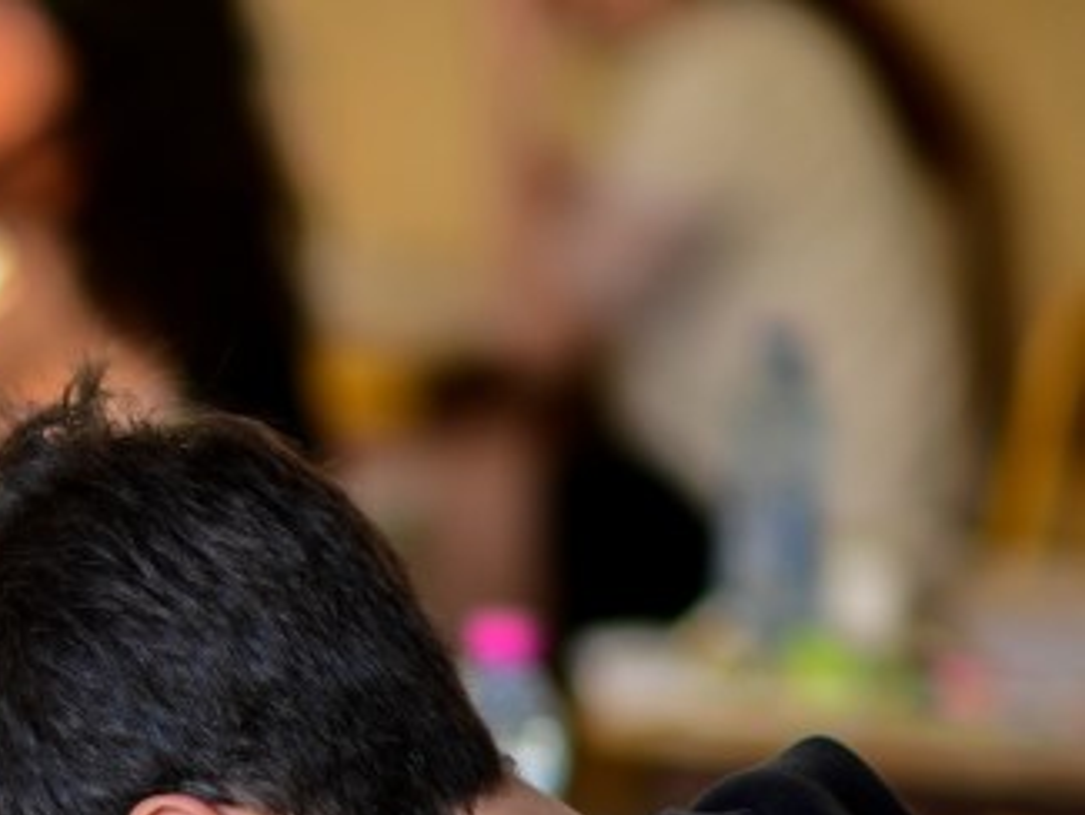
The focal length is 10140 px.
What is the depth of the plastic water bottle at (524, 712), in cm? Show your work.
Endpoints: (492, 605), (545, 793)
Actual size ≈ 9.2 cm
Size in pixels = √((545 - 492)² + (793 - 605)²) = 195 px
Depth = focal length × actual size / size in pixels = 10140 × 9.2 / 195 = 478.4 cm
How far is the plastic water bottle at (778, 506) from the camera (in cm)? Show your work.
Endpoints: (772, 325), (772, 649)
Actual size ≈ 22.8 cm
Size in pixels = 649 - 325 = 324 px
Depth = focal length × actual size / size in pixels = 10140 × 22.8 / 324 = 713.6 cm
